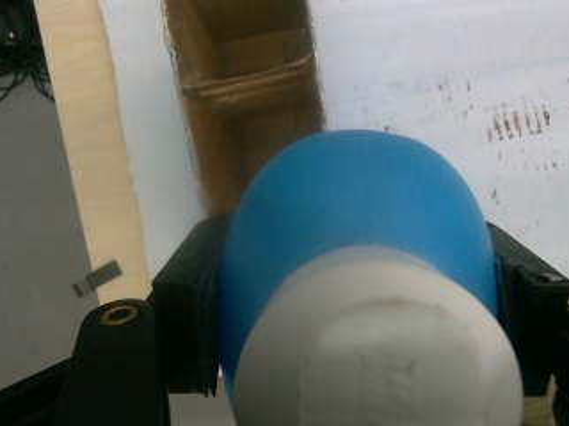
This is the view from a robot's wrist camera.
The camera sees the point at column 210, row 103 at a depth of 34.2 cm.
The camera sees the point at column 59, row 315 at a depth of 121.3 cm.
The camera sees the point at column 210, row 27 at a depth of 39.6 cm.
